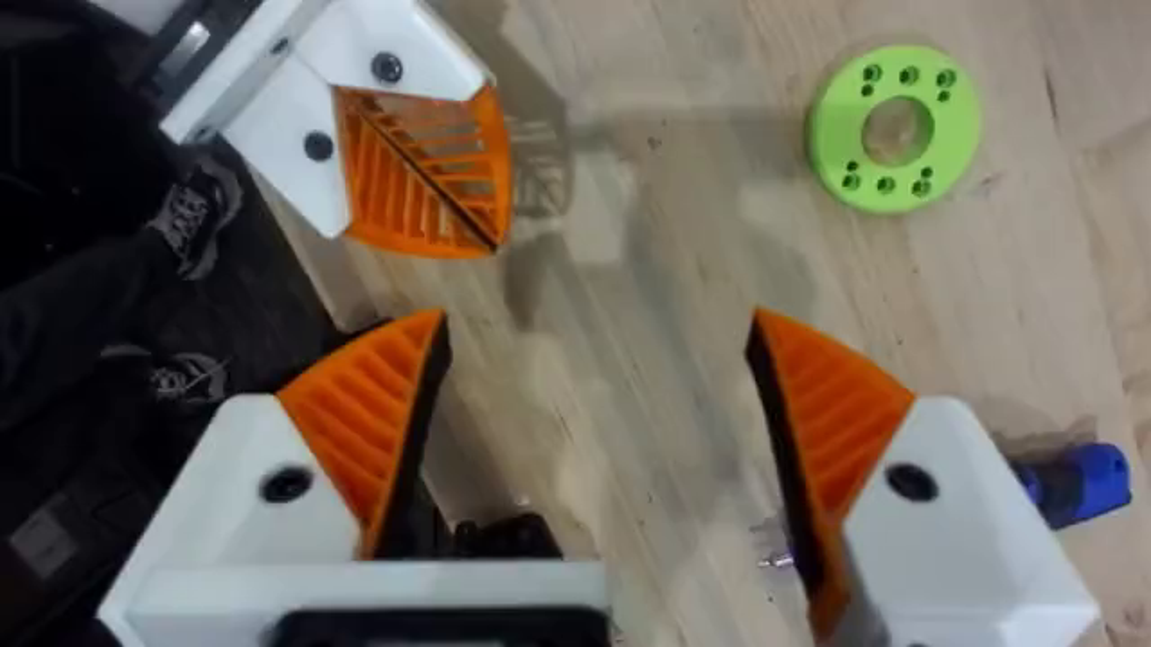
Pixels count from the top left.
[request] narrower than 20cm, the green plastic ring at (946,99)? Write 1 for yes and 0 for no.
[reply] 1
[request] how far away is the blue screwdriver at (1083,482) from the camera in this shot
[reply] around 37.9cm
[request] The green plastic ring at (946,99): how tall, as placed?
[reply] around 2.1cm
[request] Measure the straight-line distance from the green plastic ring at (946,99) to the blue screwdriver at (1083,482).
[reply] around 23.4cm
